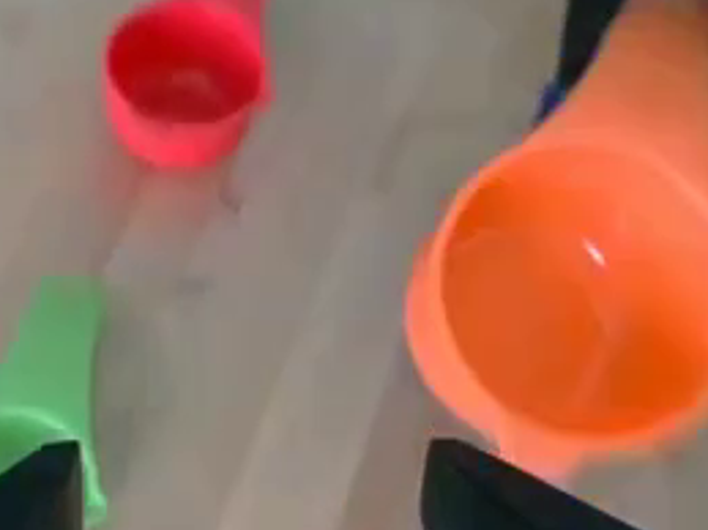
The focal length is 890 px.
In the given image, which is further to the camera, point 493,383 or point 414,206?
point 414,206

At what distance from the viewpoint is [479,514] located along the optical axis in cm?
9.3

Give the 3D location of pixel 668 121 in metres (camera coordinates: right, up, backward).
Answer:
(0.078, 0.036, -0.250)

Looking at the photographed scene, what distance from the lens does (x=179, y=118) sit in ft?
1.46

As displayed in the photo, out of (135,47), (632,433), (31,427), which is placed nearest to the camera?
(632,433)

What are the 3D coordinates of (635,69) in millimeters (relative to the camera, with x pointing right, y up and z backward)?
(72, 51, -256)

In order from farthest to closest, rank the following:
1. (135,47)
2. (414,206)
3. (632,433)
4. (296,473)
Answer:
(414,206) → (135,47) → (296,473) → (632,433)

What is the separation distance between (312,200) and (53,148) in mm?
132

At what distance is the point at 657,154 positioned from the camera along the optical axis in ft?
0.81

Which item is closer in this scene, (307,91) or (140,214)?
(140,214)

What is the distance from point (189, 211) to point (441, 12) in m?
0.20

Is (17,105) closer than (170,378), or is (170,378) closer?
(170,378)

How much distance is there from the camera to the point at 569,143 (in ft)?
0.81

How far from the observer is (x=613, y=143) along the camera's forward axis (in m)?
0.25

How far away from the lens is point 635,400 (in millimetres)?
237

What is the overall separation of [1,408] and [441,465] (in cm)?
27.2

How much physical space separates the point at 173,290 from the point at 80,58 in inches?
5.61

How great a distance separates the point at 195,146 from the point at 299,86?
86 millimetres

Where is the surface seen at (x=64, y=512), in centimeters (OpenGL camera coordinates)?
(-2.9, -2.5, -8.4)

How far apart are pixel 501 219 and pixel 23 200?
9.82 inches

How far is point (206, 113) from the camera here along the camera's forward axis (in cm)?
44.8

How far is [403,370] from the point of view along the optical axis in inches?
16.54

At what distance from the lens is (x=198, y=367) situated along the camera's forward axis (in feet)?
1.29
